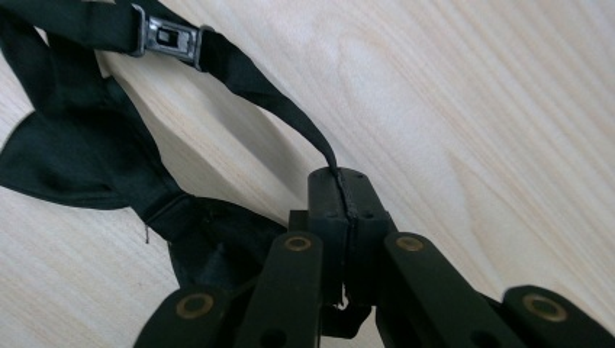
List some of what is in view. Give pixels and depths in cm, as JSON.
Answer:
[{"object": "metal clasp", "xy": [167, 36], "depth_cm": 9.1}, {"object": "bow", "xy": [65, 158], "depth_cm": 9.0}]

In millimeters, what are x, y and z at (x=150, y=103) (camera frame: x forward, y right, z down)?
(121, -60, -27)

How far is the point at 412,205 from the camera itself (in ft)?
0.457

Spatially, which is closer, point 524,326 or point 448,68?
point 524,326

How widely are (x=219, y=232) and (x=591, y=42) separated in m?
0.197

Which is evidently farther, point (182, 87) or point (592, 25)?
point (592, 25)

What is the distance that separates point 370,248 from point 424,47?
103mm

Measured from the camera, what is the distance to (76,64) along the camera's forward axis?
0.089 meters

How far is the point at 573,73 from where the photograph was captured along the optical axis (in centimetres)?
15.4

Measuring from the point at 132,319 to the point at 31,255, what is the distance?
43mm

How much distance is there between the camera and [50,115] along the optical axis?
8.8 centimetres

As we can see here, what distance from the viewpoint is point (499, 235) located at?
0.147 m

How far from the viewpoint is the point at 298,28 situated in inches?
5.15

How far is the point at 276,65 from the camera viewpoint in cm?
12.9

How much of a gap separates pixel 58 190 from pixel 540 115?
19.7 centimetres

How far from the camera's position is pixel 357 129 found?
0.135 m

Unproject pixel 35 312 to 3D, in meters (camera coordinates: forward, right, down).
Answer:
(0.114, -0.098, 0.050)
